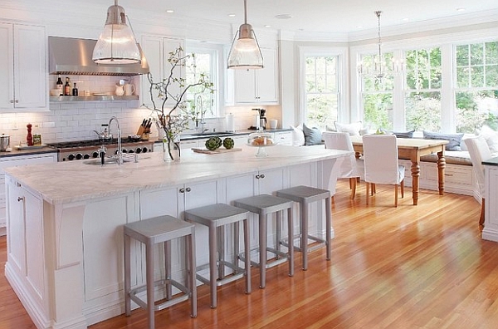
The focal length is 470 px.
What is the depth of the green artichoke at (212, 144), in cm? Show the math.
Edges: (204, 144), (221, 144)
True size ≈ 16.4 cm
Size in pixels = 221 - 204 = 17 px
Depth = focal length × true size / size in pixels = 470 × 16.4 / 17 = 453.4 cm
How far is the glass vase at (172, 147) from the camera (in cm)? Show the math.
Edges: (166, 138), (166, 162)
True size ≈ 19.9 cm
Size in pixels = 162 - 138 = 24 px
Depth = focal length × true size / size in pixels = 470 × 19.9 / 24 = 389.7 cm
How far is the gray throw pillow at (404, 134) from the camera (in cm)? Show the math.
Edges: (392, 133), (414, 131)
True size ≈ 37.2 cm
Size in pixels = √((414 - 392)² + (133 - 131)²) = 22 px
Depth = focal length × true size / size in pixels = 470 × 37.2 / 22 = 794.7 cm
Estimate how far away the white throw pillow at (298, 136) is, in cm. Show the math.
Edges: (299, 124), (302, 145)
True size ≈ 37.0 cm
Size in pixels = √((302 - 299)² + (145 - 124)²) = 21 px
Depth = focal length × true size / size in pixels = 470 × 37.0 / 21 = 828.1 cm
